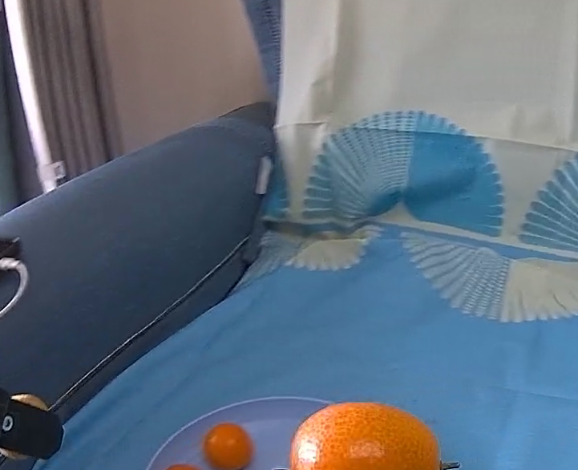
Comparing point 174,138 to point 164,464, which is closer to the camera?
point 164,464

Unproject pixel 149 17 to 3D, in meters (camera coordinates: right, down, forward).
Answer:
(-0.272, -0.423, 1.085)

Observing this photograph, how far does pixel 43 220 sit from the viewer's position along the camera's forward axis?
56.1 cm

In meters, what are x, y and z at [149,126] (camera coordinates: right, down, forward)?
(-0.281, -0.223, 1.178)

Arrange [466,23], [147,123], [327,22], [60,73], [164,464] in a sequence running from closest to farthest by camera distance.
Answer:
1. [164,464]
2. [466,23]
3. [327,22]
4. [60,73]
5. [147,123]

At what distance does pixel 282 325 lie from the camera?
0.623 metres

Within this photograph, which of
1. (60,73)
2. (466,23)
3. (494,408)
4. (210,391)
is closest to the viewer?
(494,408)

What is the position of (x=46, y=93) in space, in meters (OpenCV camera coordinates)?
(-0.435, -0.265, 0.998)

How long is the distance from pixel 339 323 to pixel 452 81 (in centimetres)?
33.3

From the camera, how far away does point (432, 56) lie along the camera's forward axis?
71.5 centimetres

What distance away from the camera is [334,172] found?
30.34 inches

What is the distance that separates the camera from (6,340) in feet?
1.448

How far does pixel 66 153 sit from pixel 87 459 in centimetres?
74.9

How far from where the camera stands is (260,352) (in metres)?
0.588

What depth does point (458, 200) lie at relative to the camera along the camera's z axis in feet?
2.395

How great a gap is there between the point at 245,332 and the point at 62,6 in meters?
0.781

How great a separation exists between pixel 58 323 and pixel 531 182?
54.7 centimetres

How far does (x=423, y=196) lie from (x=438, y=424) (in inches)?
13.70

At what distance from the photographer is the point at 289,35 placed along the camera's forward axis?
0.807 meters

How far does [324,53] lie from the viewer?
0.768 metres

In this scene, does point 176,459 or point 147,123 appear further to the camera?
point 147,123

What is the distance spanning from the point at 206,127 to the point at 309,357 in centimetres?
41.6

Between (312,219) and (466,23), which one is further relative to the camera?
(312,219)
